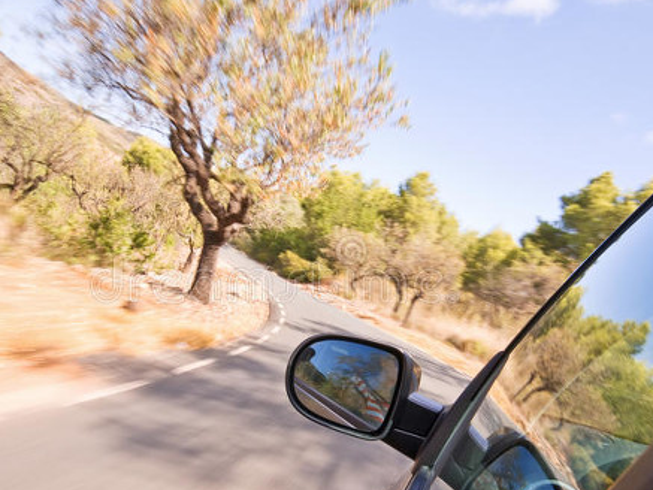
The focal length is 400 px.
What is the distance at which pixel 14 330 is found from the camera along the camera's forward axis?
481cm

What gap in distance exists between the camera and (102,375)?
438 cm

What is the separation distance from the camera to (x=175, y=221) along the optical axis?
16137mm

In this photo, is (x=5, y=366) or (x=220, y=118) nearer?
(x=5, y=366)

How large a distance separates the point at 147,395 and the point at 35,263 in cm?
675

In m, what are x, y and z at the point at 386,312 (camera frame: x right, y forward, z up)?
(3.42, 24.75, -4.18)

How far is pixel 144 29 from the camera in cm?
730

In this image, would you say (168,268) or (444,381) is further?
(168,268)

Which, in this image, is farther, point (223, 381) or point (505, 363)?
point (223, 381)

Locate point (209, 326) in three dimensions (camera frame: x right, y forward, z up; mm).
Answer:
(-2544, 8329, -1769)

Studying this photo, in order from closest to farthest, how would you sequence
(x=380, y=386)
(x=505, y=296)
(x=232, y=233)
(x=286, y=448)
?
(x=380, y=386)
(x=286, y=448)
(x=232, y=233)
(x=505, y=296)

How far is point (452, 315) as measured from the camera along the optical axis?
2137 cm

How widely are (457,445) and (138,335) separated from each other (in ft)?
20.3

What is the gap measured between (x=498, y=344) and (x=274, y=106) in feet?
21.8

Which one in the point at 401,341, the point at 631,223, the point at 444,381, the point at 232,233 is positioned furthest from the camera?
the point at 401,341

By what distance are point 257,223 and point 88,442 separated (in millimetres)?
13052

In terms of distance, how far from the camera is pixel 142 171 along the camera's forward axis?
1803cm

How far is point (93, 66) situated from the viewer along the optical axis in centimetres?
814

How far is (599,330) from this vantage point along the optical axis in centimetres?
110

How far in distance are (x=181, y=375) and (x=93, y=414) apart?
5.42 feet

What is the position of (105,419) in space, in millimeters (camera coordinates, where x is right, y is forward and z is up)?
(-1998, 3311, -1572)

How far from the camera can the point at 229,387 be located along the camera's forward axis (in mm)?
4872

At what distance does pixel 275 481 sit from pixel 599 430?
264 centimetres
